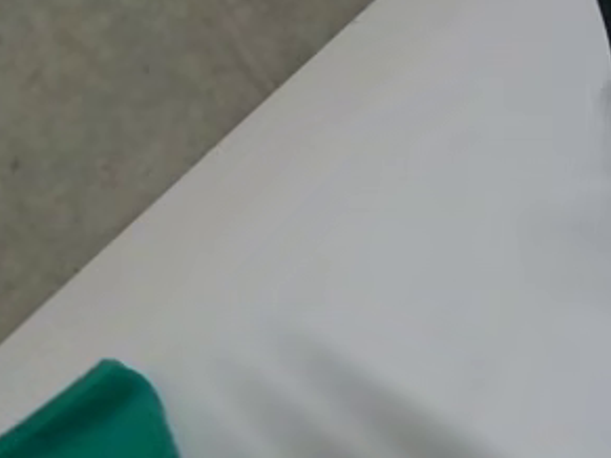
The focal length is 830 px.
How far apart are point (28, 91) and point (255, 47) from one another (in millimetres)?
198

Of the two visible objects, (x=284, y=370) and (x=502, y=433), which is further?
(x=284, y=370)

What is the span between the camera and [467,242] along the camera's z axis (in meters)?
0.37

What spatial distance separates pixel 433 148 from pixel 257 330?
5.37 inches

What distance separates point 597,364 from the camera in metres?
0.28

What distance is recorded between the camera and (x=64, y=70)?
0.63m

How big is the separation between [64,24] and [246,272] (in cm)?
28.7

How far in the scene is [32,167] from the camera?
25.02 inches

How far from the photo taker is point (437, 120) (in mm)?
471

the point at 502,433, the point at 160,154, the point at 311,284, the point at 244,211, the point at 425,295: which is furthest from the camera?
the point at 160,154

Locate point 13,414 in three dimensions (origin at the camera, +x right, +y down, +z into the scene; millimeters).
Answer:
(-184, 117, 518)

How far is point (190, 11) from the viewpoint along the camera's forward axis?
26.44 inches

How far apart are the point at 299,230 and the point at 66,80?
27.4 centimetres

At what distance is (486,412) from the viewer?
289 millimetres

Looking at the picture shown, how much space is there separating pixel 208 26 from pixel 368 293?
0.38 m

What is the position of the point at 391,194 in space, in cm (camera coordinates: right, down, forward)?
(4.4, -1.9, 44.0)

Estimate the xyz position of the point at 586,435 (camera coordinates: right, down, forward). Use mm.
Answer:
(81, 60, 259)

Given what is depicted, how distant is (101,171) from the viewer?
662mm

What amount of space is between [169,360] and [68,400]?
0.06 metres

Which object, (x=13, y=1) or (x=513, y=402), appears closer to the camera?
(x=513, y=402)

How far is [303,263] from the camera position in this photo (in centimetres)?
44.0

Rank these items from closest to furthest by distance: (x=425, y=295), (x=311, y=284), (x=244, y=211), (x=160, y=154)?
1. (x=425, y=295)
2. (x=311, y=284)
3. (x=244, y=211)
4. (x=160, y=154)

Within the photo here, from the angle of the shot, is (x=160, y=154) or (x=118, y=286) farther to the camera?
(x=160, y=154)
